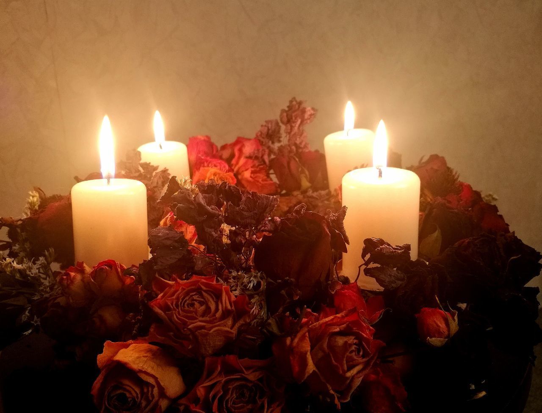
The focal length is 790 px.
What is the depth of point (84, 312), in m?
0.458
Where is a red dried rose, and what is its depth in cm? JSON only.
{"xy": [330, 354], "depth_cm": 41.2}
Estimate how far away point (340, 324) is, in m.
0.421
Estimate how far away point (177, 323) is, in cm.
41.1
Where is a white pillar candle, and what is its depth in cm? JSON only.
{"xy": [380, 208], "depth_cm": 51.9}
